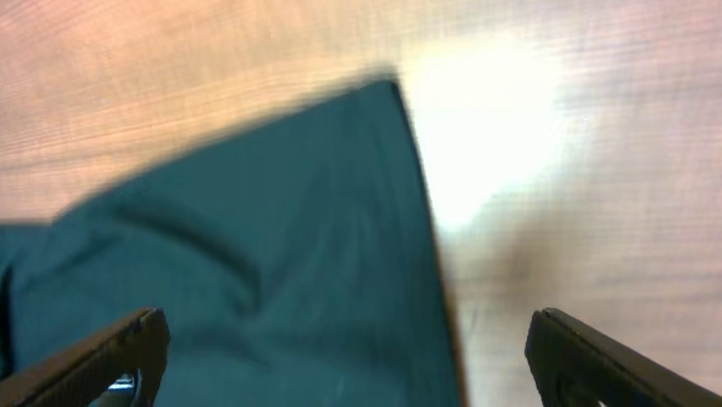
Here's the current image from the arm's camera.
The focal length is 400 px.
From the jaws, how far left or right is the garment at 264,238 in centimeters?

Left 5.4 centimetres.

Say the depth of the garment at 264,238. [centimeters]

About 26.1 centimetres.

